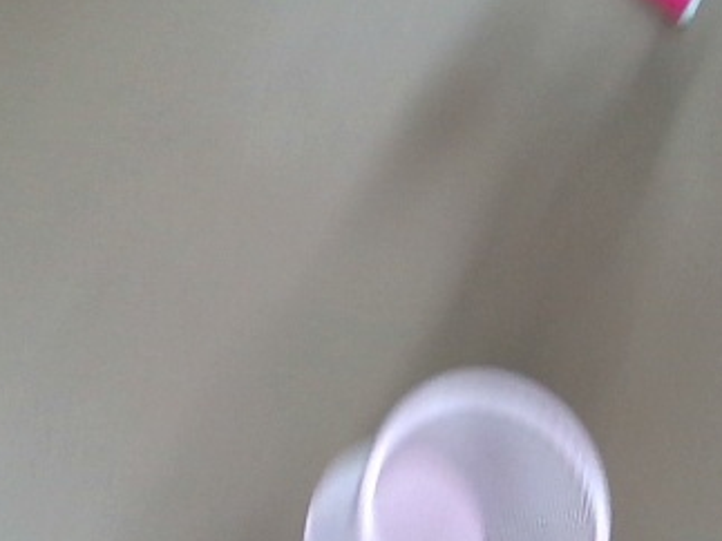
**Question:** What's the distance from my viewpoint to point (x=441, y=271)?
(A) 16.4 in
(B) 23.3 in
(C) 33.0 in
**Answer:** (A)

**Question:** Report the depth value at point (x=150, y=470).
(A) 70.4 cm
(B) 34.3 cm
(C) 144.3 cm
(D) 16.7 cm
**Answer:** (B)

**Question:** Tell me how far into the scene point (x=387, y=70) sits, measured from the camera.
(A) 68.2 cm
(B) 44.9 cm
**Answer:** (B)

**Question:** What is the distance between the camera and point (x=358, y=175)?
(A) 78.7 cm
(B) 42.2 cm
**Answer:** (B)

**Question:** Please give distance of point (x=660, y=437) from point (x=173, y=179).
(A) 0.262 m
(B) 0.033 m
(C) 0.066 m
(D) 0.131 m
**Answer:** (A)

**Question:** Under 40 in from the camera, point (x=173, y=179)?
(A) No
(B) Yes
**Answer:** (B)

